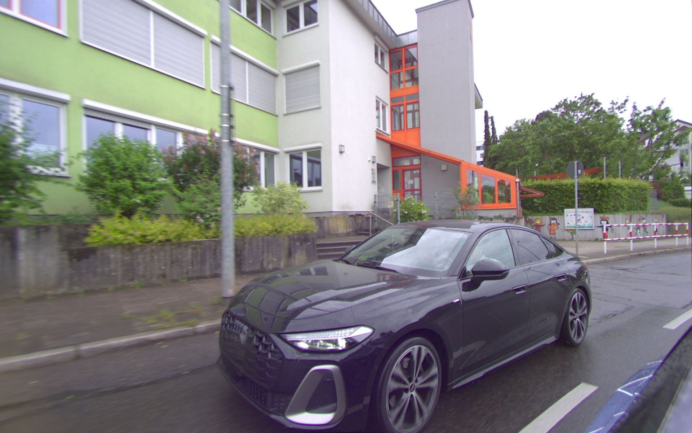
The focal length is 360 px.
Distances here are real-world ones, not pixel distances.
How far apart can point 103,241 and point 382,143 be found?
1455 cm

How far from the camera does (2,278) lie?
5.46 meters

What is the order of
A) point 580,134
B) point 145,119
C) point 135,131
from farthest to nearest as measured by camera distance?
point 580,134
point 135,131
point 145,119

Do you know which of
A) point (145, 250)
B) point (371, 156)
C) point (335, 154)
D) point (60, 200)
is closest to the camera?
point (145, 250)

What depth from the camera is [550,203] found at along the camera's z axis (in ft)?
66.7

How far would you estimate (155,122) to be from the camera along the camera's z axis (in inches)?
407

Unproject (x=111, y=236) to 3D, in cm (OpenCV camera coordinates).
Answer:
(-410, 42, 638)

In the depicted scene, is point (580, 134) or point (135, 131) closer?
point (135, 131)

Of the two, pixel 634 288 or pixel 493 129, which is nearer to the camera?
pixel 634 288

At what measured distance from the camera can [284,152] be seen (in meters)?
15.2

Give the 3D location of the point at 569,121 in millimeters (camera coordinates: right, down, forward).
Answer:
(24716, -9469, 38776)

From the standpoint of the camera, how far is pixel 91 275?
20.3 ft

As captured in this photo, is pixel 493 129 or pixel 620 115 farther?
pixel 493 129

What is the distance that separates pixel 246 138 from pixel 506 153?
48.9 meters

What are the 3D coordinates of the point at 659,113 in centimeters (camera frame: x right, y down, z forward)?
(3028, -911, 3412)

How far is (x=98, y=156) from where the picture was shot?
7.64m

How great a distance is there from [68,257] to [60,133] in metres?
3.93

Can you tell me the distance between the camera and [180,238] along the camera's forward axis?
7.33 meters

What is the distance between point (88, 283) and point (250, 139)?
866 centimetres

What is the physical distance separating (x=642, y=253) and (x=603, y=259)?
2.94 m

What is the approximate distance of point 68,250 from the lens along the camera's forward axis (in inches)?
236

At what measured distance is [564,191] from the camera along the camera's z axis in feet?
65.4

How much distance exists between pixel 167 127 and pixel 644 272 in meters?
13.8
